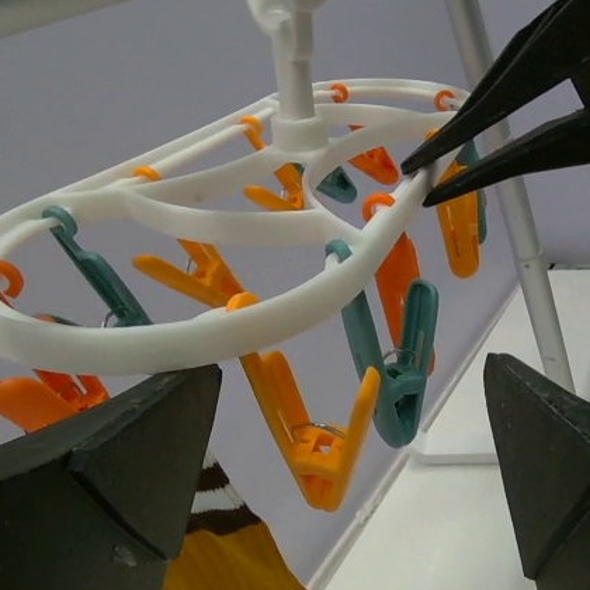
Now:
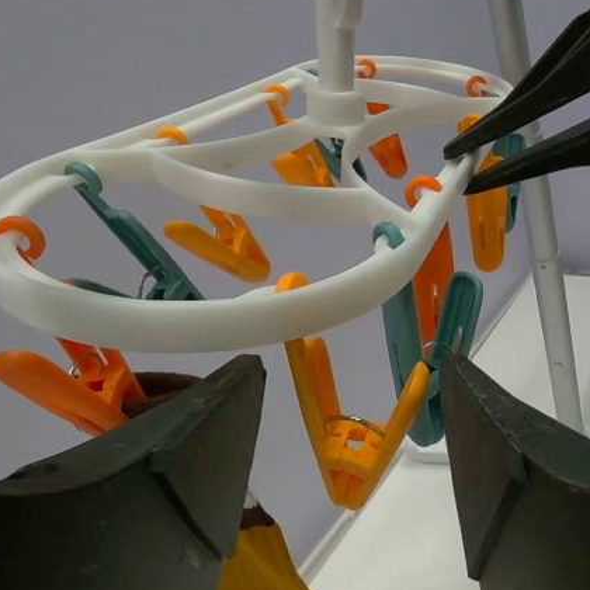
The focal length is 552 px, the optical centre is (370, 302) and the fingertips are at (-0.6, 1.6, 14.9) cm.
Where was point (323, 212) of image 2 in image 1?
[279, 235]
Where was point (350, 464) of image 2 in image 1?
[318, 468]
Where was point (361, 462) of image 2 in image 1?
[328, 466]
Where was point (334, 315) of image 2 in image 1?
[284, 329]
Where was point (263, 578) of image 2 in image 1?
[252, 579]
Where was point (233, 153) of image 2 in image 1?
[202, 186]
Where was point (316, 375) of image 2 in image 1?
[279, 387]
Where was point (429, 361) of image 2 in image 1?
[390, 366]
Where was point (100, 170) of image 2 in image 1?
[75, 212]
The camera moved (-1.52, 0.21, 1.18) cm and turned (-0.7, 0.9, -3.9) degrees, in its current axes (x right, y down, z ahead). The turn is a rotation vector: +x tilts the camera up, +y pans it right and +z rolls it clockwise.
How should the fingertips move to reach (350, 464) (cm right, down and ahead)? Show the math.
Same point in image 1: (318, 468)
Lens distortion: small
Corrected for the turn = (318, 468) rotated by (0.7, -0.9, 3.9) degrees = (299, 457)
Shift in x = 299 - 350 = -51 px
Pixels from centre = 299 - 370 = -71 px
Depth = (focal length * move right - pixels from centre * move ahead) / shift = (552 * (-1.52) - (-71) * 1.18) / (-51) = (-839.04 - (-83.78)) / (-51) = -755.26 / (-51) = 14.8 cm
Right of the camera = (x - centre x) * depth / focal length = (350 - 370) * 14.8 / 552 = -0.5 cm
Down from the camera = (y - centre y) * depth / focal length = (464 - 302) * 14.8 / 552 = 4.3 cm
From the fingertips = (right, down, depth) - fingertips = (-0.5, 4.3, 14.8) - (-0.6, 1.6, 14.9) = (0.1, 2.7, -0.1) cm
Between the fingers? maybe
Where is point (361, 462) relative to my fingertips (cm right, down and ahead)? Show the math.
Same point in image 1: (328, 466)
Lens distortion: small
Corrected for the turn = (328, 466) rotated by (0.7, -0.9, 3.9) degrees = (309, 455)
Shift in x = 309 - 361 = -52 px
Pixels from centre = 309 - 370 = -61 px
Depth = (focal length * move right - pixels from centre * move ahead) / shift = (552 * (-1.52) - (-61) * 1.18) / (-52) = (-839.04 - (-71.98)) / (-52) = -767.06 / (-52) = 14.8 cm
Right of the camera = (x - centre x) * depth / focal length = (361 - 370) * 14.8 / 552 = -0.2 cm
Down from the camera = (y - centre y) * depth / focal length = (462 - 302) * 14.8 / 552 = 4.3 cm
From the fingertips = (right, down, depth) - fingertips = (-0.2, 4.3, 14.8) - (-0.6, 1.6, 14.9) = (0.4, 2.7, -0.1) cm
Between the fingers? maybe
